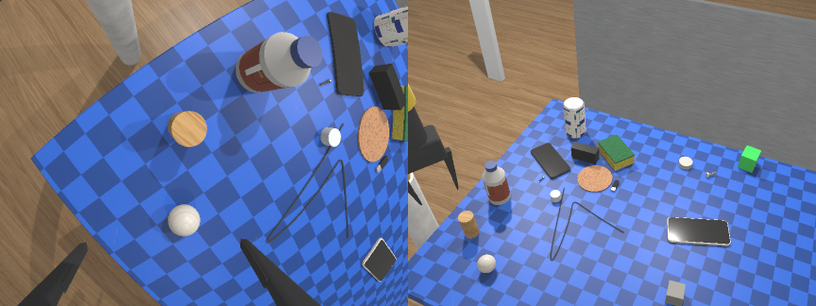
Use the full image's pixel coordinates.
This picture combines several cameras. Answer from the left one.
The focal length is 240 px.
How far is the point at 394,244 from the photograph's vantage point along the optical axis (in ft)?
1.543

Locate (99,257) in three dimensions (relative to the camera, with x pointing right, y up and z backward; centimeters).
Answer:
(-49.7, -51.2, -102.5)

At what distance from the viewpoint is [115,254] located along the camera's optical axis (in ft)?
1.061

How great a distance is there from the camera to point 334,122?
365mm

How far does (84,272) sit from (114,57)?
3.455 ft

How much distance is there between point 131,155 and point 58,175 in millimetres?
109

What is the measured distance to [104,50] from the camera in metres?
0.895

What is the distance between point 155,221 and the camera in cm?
32.7

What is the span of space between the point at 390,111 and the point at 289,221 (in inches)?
12.45

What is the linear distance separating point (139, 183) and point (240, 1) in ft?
3.407

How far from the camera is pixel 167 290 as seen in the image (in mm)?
351

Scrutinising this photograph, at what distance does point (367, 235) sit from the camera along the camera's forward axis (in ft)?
1.415

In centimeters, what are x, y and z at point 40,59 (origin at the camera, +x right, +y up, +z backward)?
(-69.3, 42.4, -83.5)

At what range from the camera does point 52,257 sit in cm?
97.5

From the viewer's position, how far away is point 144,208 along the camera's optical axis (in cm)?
32.1

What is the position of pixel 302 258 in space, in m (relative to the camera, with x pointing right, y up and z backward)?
(0.188, -0.189, -0.396)
